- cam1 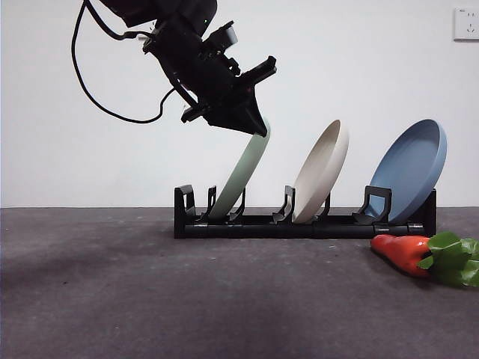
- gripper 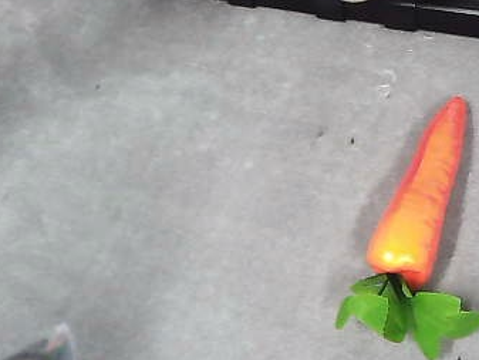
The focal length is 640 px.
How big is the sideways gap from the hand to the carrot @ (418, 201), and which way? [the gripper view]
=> 7.1cm to the right.
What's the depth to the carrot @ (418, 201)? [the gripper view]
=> 37.4cm.
